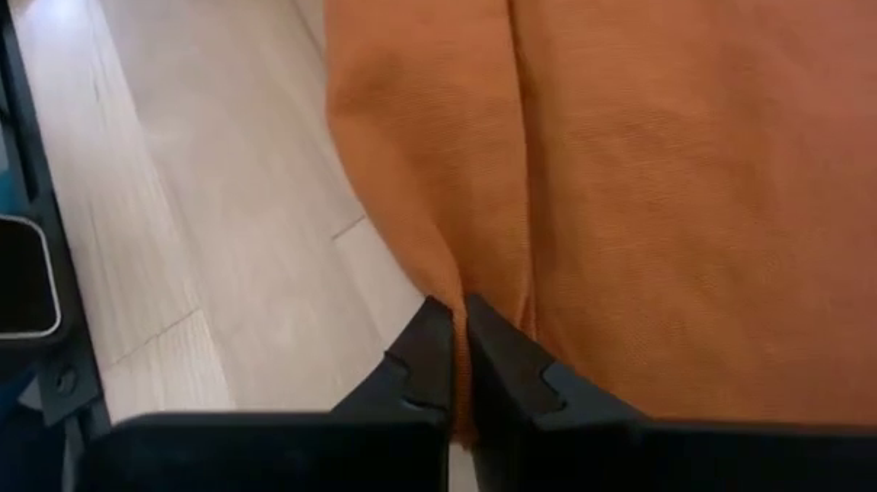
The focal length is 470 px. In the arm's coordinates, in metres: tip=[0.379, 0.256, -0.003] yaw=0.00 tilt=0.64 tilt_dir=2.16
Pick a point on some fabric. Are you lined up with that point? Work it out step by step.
Fabric: at (604, 122)
Going straight down, the gripper lands at: (464, 312)
Offset right in the picture: about 0.034 m
Offset up in the picture: about 0.044 m
Picture right, in the arm's axes = (cos(yaw), sin(yaw)) = (cos(0.00), sin(0.00)) = (1.000, 0.000)
Picture up, in the arm's axes = (-sin(yaw), cos(yaw)) = (0.000, 1.000)
Move = offset right * picture right + offset up * picture up = 0.034 * (1.000, 0.000) + 0.044 * (0.000, 1.000) = (0.034, 0.044) m
Goal = tip + move = (0.379, 0.256) + (0.034, 0.044) = (0.413, 0.300) m
Length of the move = sqrt(0.034^2 + 0.044^2) = 0.056 m
Lined up (within 0.02 m)? 0.056 >= 0.02, so no
